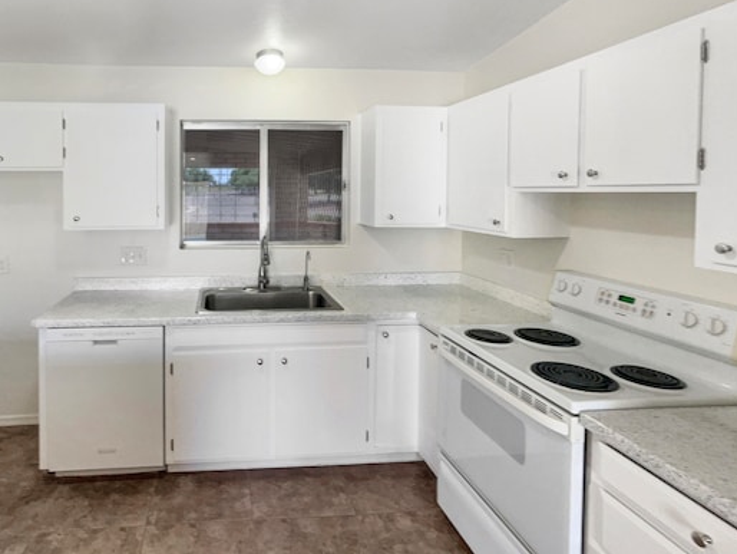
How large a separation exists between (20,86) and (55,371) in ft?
5.85

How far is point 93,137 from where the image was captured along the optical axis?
342cm

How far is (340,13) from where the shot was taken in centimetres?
290

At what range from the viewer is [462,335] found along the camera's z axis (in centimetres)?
260

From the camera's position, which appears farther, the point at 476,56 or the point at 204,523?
the point at 476,56

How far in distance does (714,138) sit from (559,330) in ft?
4.07

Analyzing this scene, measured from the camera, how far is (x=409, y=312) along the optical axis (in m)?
3.27

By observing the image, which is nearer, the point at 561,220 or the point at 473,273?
the point at 561,220

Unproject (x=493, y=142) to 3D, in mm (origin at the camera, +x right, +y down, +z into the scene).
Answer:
(587, -627, 2911)

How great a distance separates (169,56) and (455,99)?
1.79 metres

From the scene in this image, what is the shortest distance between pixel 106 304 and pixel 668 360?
2.75 meters

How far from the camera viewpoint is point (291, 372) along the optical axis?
321 centimetres

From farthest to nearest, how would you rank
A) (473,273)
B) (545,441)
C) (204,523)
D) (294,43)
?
(473,273)
(294,43)
(204,523)
(545,441)

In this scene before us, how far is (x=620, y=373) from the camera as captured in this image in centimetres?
201

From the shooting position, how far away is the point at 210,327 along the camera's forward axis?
3128 mm

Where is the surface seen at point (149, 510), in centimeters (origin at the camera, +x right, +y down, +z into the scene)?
(-101, 108, 290)

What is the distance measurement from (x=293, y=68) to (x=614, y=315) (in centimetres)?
256

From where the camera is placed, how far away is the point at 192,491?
121 inches

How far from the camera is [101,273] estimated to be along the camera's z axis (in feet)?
12.6

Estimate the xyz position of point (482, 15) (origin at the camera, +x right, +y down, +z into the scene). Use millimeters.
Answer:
(538, -1235, 2939)

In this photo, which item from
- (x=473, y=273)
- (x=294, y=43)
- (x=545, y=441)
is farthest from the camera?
(x=473, y=273)

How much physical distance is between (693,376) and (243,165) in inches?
114

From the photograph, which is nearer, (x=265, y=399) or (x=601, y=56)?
(x=601, y=56)
